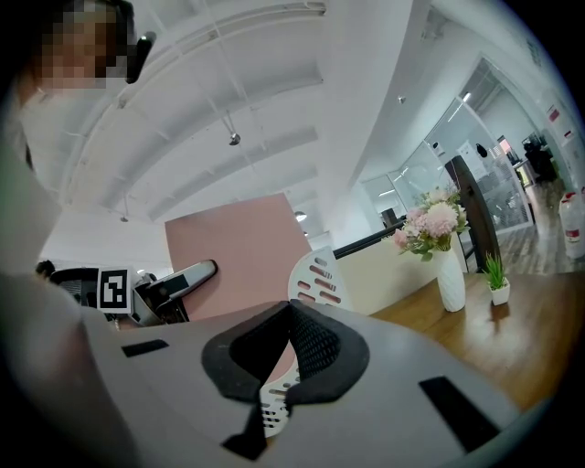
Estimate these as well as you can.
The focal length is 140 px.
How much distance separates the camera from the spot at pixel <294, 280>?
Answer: 21.5 centimeters
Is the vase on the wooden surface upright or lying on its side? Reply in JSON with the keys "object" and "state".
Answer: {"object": "vase", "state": "upright"}
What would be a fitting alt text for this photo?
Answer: Fisheye view from a gripper in a bright office, with a pink panel ahead and flowers and a small potted plant on a wooden surface to the right.
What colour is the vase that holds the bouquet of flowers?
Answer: The vase is white.
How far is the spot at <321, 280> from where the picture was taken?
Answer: 22.7 centimeters
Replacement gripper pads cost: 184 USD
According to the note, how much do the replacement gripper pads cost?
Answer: 184 USD
